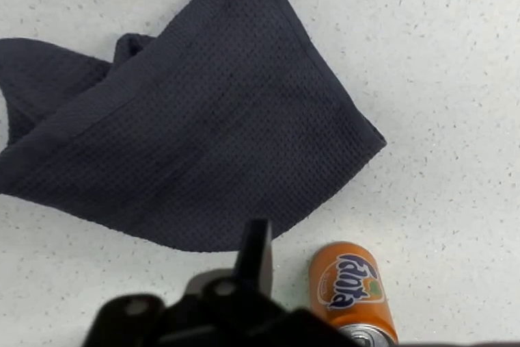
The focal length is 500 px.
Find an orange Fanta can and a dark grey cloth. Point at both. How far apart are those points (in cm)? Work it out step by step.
Orange Fanta can: pixel (345, 286), depth ≈ 35.0 cm
Dark grey cloth: pixel (193, 137), depth ≈ 32.1 cm
Difference in the image plane ≈ 14.2 cm
Depth difference = 35.0 − 32.1 = 2.9 cm
Total distance = √(difference in the image plane² + depth difference²) = √(14.2² + 2.9²) = 14.5 cm
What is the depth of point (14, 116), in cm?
31.2
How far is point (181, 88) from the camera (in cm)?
31.2
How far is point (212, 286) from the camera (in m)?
0.12
